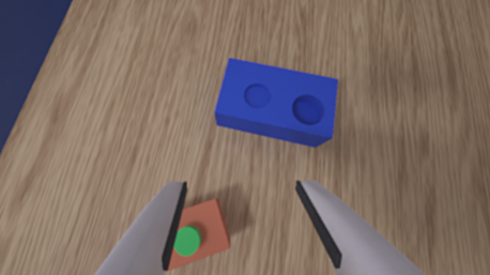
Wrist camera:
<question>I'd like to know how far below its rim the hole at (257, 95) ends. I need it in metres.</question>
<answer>0.007m</answer>
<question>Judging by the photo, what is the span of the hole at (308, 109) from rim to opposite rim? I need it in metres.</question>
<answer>0.033m</answer>
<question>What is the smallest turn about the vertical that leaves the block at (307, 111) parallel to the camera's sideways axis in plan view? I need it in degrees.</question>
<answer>12°</answer>
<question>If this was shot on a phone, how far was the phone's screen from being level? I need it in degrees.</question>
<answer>14°</answer>
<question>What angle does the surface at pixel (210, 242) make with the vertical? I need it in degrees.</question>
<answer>90°</answer>
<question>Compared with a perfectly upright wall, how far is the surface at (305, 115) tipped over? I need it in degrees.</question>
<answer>90°</answer>
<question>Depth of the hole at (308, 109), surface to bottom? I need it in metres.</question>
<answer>0.020m</answer>
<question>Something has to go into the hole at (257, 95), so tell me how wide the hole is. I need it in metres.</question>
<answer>0.028m</answer>
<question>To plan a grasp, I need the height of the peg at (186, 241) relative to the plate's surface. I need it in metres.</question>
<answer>0.012m</answer>
